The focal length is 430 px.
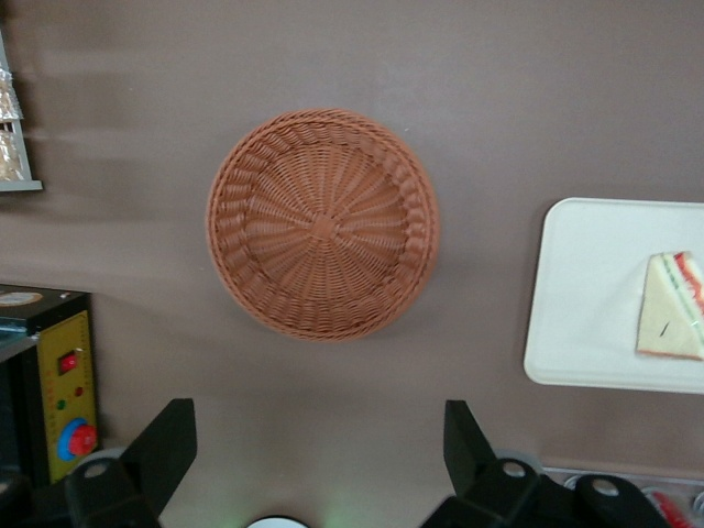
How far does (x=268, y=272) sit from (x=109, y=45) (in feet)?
1.172

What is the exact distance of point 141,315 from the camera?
634 mm

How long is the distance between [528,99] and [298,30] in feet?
0.988

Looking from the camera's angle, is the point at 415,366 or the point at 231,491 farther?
the point at 231,491

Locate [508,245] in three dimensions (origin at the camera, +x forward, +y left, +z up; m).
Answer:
(0.578, -0.208, 0.032)

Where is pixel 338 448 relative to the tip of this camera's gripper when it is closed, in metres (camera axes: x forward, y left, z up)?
(0.502, 0.014, -0.227)

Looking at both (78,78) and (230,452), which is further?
(230,452)

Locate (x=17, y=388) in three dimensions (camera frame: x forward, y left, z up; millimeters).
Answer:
(526, 419, -148)

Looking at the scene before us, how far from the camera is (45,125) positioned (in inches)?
22.75

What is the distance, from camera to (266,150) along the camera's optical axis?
1.757 ft

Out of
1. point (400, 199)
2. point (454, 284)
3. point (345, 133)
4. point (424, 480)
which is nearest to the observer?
point (345, 133)

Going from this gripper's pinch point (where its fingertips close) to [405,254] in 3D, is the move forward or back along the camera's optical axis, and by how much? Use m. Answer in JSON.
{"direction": "forward", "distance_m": 0.402}

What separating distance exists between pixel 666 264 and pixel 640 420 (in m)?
0.238

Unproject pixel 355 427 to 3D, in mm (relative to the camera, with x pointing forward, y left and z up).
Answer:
(656, -1, -243)

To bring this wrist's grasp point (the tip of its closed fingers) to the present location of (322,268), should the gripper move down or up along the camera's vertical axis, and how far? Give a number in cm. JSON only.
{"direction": "up", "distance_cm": 5.4}

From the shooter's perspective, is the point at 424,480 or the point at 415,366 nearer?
the point at 415,366

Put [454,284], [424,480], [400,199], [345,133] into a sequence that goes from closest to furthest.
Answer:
[345,133]
[400,199]
[454,284]
[424,480]

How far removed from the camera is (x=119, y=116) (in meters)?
0.569

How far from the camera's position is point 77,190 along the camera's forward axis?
1.956 feet

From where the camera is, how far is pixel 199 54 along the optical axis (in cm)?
54.5

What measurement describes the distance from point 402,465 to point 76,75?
28.51 inches

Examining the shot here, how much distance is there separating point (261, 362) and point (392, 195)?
314 mm

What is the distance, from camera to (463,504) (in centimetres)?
8.6

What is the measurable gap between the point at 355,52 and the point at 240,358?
0.454m

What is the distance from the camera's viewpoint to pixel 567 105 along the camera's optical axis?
1.747 feet

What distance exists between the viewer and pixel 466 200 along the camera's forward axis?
567mm

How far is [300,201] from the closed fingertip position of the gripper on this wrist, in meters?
0.433
